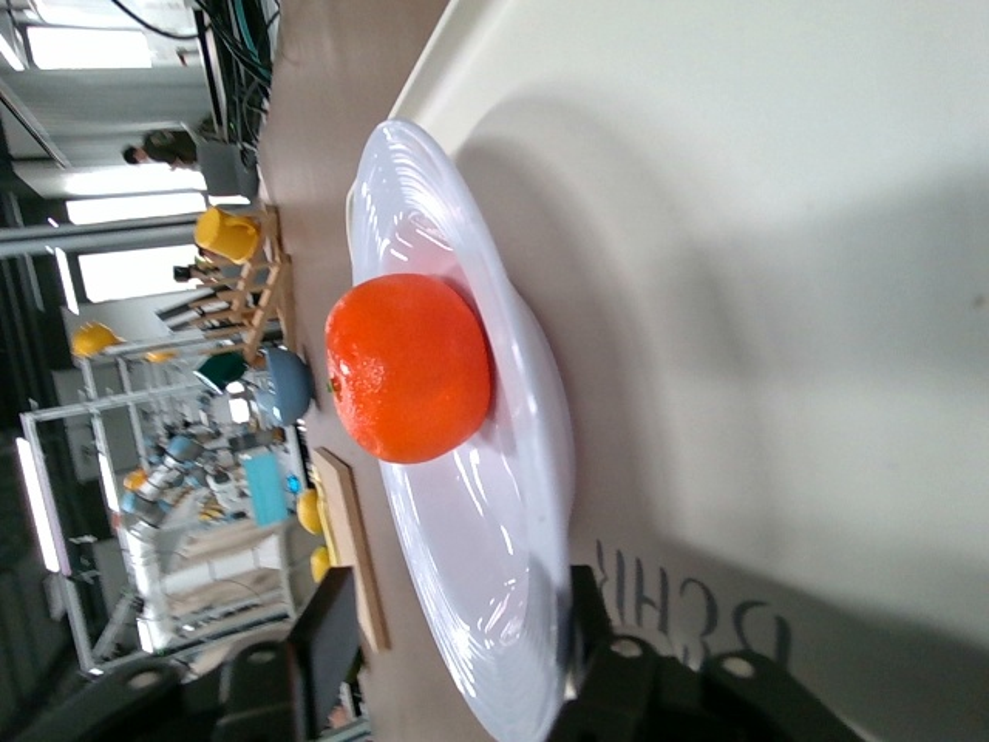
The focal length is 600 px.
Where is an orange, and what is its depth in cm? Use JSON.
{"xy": [410, 370], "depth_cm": 21.0}
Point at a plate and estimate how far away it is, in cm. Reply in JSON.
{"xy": [465, 541], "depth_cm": 27.8}
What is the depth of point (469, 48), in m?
0.217
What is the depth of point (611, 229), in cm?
15.9
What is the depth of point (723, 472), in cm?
13.7
